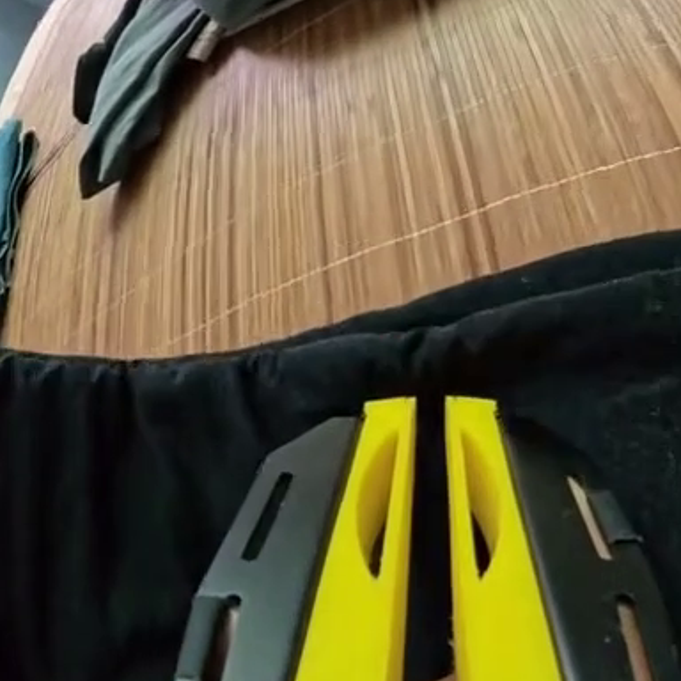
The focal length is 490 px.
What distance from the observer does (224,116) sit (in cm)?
35.9

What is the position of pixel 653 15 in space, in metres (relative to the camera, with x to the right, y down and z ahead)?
(0.143, -0.172, 0.189)

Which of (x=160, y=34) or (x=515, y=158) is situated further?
(x=160, y=34)

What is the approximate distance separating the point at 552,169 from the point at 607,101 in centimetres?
4.4

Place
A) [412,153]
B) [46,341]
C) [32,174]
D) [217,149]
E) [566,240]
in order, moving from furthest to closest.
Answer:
[32,174], [46,341], [217,149], [412,153], [566,240]

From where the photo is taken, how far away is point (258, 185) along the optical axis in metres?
0.31

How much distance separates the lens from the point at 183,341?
31.9 centimetres

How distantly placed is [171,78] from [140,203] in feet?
0.41

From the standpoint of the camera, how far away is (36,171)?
64.4cm

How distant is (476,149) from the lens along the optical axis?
0.23m

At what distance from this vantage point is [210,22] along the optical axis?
38.4 cm

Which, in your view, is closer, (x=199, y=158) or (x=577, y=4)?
(x=577, y=4)

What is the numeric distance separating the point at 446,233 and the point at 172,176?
0.825 ft

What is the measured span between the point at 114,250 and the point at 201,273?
140mm

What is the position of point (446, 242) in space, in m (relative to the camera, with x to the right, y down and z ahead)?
(0.047, -0.046, 0.223)

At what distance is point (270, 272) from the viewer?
0.931 ft

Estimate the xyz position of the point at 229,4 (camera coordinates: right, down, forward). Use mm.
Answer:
(-94, -258, 339)

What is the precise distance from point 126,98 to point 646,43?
0.40 metres

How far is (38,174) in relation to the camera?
0.64 metres

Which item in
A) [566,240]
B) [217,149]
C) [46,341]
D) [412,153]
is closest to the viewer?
[566,240]

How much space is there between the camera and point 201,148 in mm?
365

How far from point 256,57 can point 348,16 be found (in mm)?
83

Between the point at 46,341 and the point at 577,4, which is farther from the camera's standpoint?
the point at 46,341
